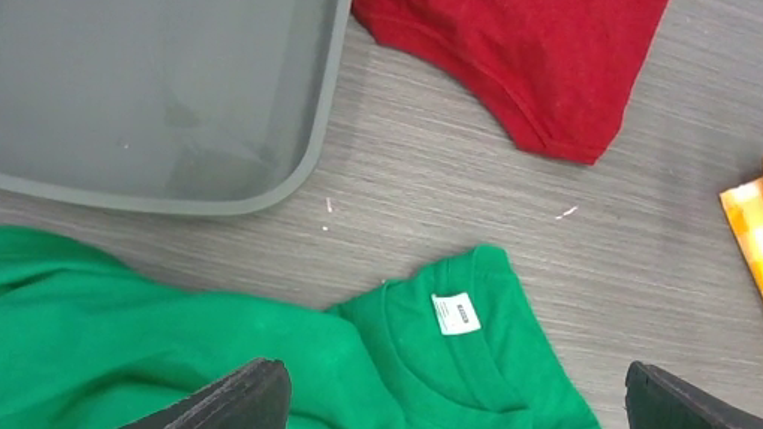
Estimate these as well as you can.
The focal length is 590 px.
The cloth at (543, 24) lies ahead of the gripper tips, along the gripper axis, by 0.353 m.
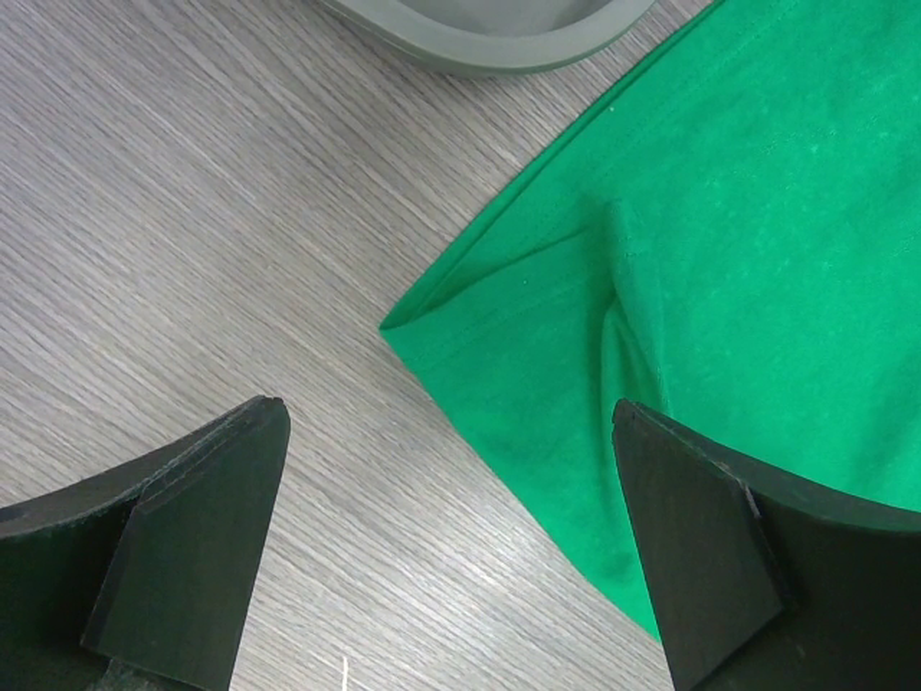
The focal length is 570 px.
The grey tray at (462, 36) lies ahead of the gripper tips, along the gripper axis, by 0.079 m.
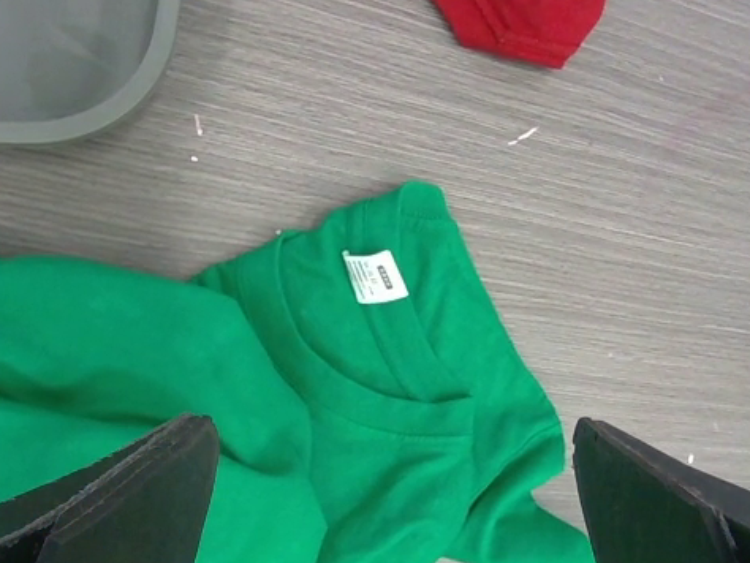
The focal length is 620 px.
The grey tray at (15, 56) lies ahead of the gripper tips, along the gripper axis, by 0.213 m.
